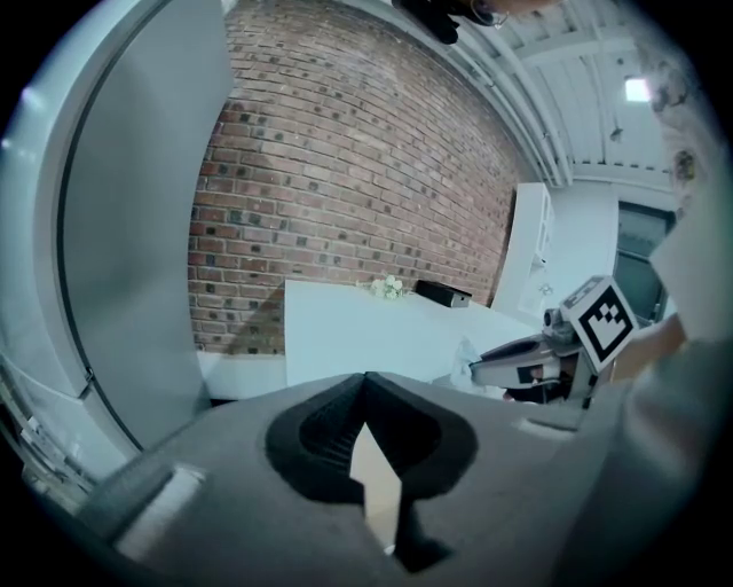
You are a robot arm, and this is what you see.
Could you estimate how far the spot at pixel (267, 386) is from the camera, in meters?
About 0.759 m.
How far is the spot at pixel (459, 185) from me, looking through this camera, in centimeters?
Roughly 96.3 cm from the viewpoint.
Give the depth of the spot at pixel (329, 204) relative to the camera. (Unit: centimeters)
Approximately 68.2 cm.
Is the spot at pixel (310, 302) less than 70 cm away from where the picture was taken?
yep
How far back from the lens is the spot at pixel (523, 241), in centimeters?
127.0 cm or so.
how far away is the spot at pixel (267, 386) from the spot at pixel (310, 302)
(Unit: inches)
Around 24.7 in.
